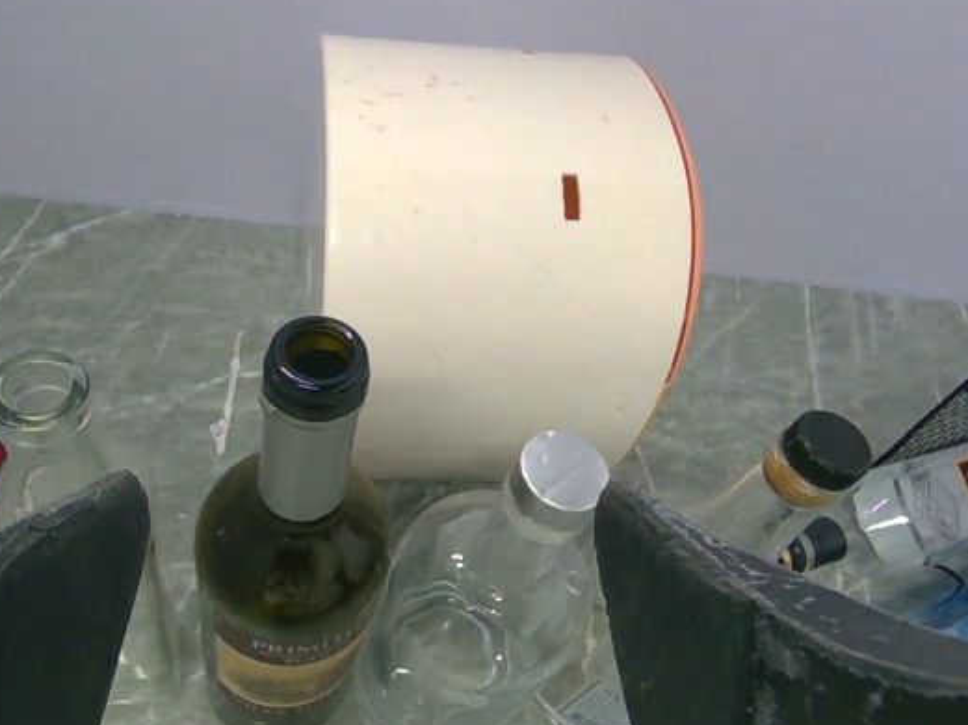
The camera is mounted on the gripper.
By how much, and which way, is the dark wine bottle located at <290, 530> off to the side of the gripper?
3.1 centimetres left.
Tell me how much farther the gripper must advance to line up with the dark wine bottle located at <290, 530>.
About 5.4 centimetres.
